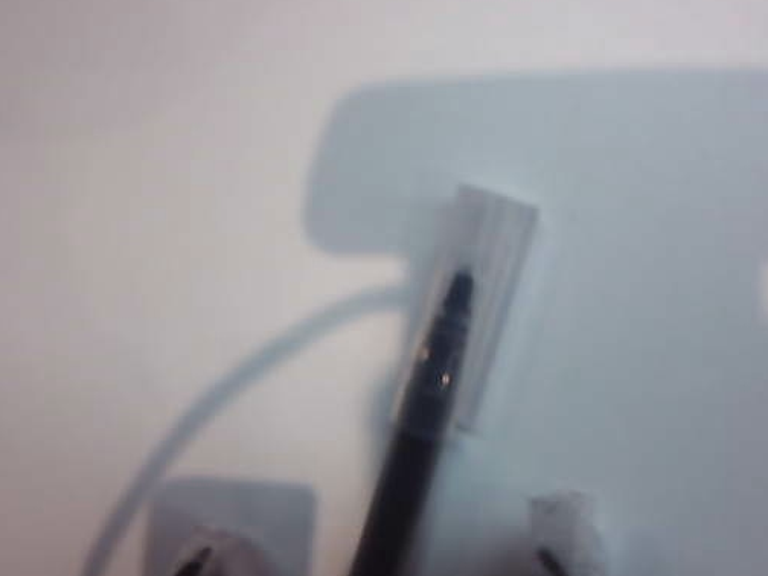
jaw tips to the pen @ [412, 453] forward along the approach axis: 1.4 cm.
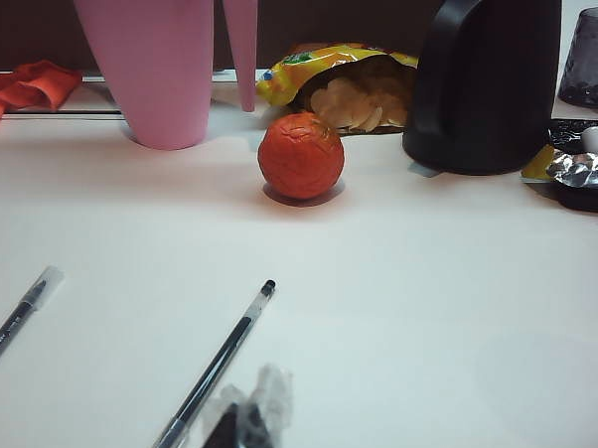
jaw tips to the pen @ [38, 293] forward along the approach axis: 18.2 cm.
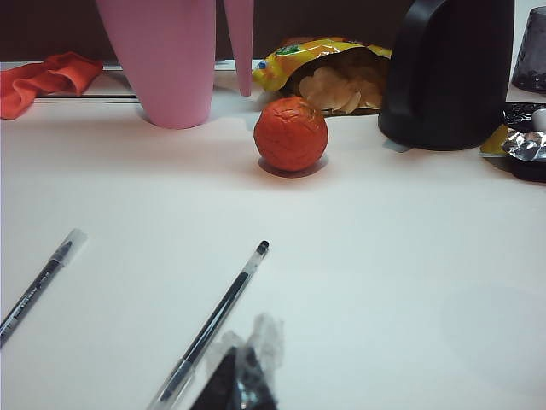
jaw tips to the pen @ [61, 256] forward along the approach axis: 17.6 cm.
